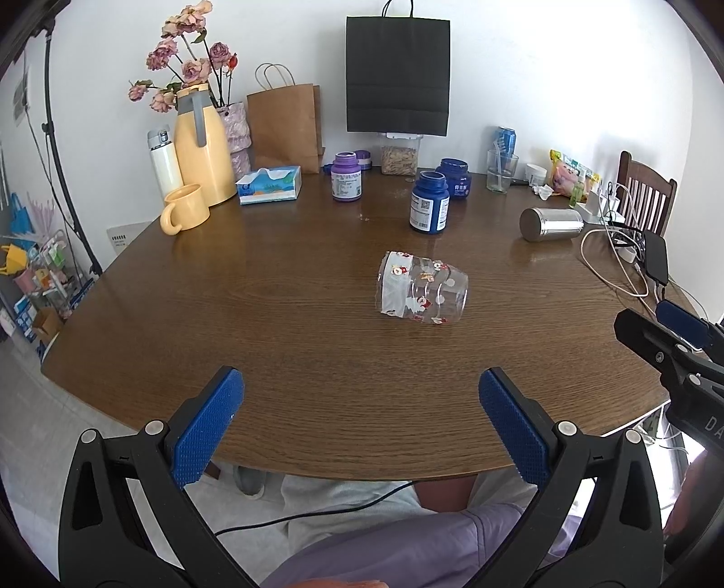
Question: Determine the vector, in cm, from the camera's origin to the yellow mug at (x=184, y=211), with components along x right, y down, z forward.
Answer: [-36.5, -15.8, 48.5]

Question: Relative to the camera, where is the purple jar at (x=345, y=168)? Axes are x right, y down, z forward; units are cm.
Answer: [-2.8, -23.8, 52.3]

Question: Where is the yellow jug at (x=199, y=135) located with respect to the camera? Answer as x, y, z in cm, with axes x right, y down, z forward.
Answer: [-34.3, -32.5, 46.1]

